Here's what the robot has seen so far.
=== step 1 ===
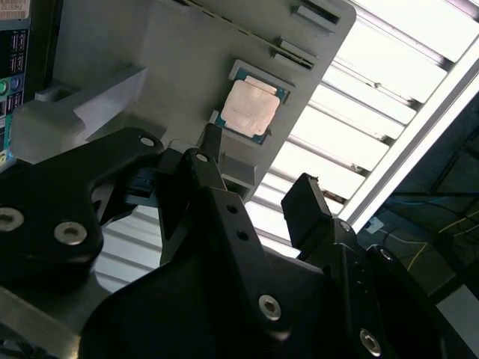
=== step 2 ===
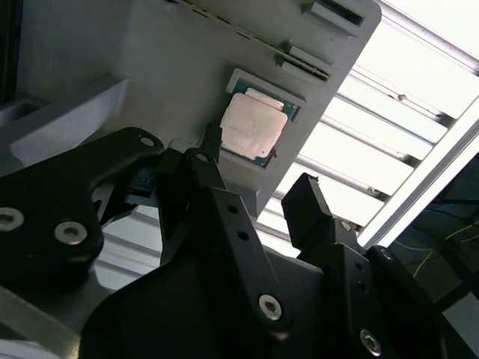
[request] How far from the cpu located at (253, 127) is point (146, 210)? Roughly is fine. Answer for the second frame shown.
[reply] 0.14 m.
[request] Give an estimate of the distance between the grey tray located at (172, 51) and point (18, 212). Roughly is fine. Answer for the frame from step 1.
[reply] 0.22 m.
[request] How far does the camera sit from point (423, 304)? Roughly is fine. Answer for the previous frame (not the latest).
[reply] 0.09 m.
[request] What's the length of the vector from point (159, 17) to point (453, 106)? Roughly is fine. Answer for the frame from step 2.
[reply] 0.23 m.
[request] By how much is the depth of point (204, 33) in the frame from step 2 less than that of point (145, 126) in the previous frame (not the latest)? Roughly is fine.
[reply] 0.08 m.
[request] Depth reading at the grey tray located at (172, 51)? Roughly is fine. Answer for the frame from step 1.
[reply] 0.25 m.
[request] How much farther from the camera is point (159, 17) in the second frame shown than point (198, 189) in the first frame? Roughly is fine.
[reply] 0.10 m.
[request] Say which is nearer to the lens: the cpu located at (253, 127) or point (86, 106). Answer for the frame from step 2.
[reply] Point (86, 106).
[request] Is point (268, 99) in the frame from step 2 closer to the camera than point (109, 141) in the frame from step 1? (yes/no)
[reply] No.
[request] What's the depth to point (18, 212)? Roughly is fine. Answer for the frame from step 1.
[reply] 0.06 m.
